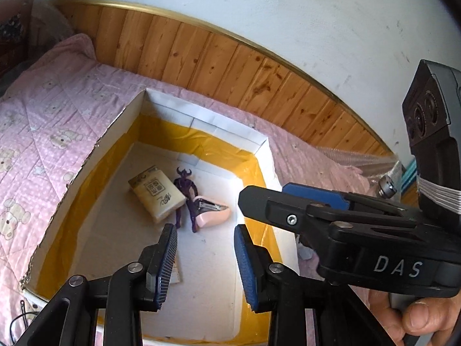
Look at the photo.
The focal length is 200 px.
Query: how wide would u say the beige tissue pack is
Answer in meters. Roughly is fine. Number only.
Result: 0.05
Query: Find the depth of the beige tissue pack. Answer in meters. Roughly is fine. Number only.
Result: 0.28
